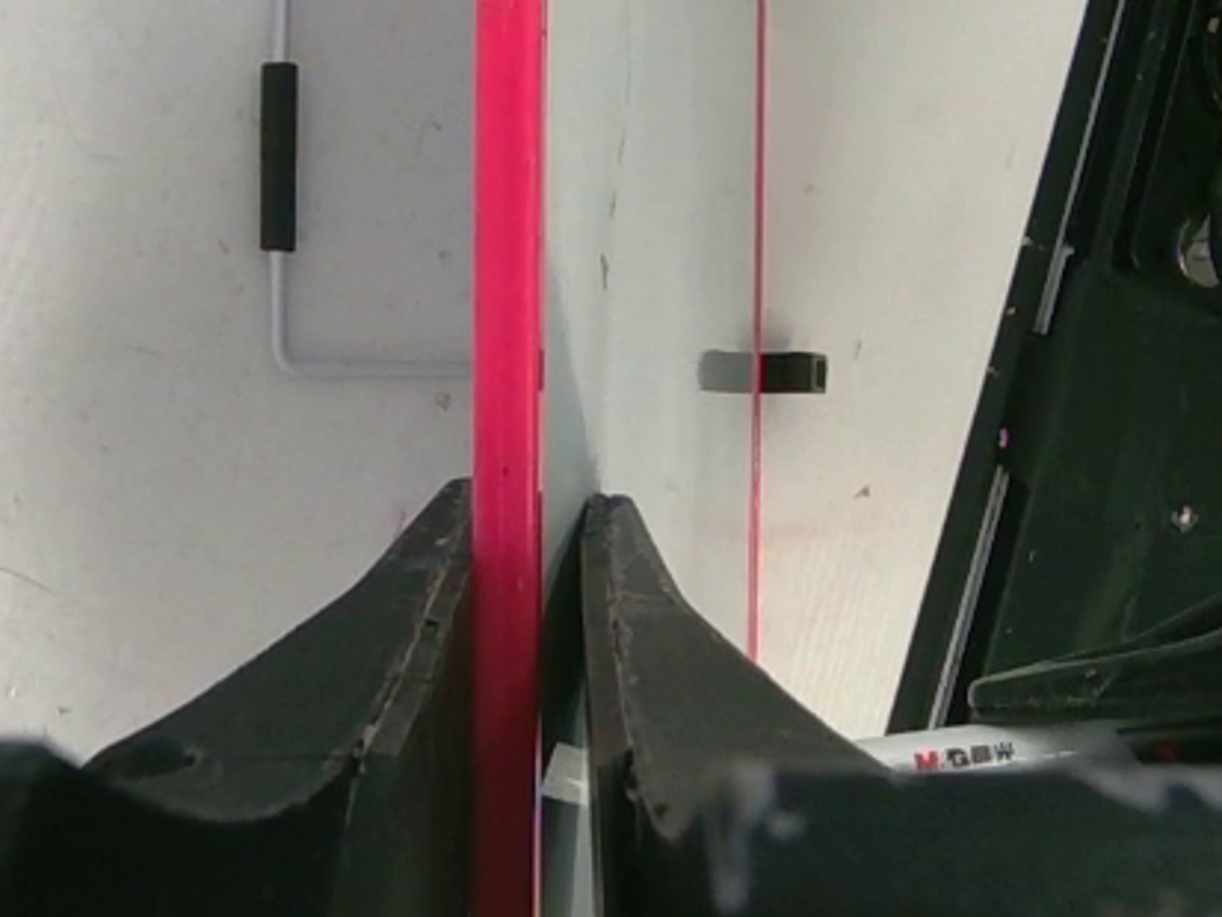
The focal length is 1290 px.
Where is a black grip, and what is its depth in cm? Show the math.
Location: (282, 164)
Endpoints: (279, 63), (279, 252)
Apparent size = 252 - 63 = 189 px
Actual size: about 5.3 cm
Depth = focal length * actual size / apparent size = 1290 * 5.3 / 189 = 36.2 cm
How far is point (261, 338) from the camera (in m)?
0.364
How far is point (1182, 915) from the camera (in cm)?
3.1
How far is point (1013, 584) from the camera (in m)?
0.477
